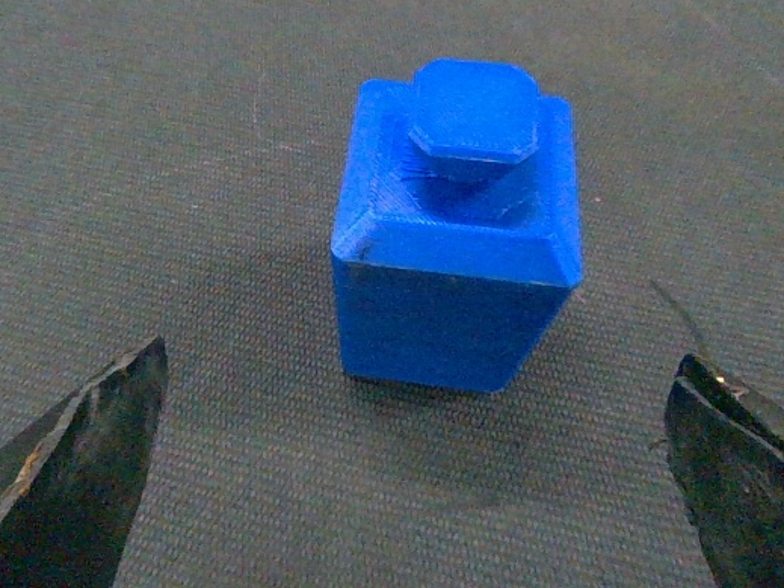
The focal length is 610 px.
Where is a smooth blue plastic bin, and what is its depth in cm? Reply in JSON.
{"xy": [458, 259], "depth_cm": 11.0}
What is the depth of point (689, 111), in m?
0.228
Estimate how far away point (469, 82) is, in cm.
11.3
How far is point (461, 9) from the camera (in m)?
0.256
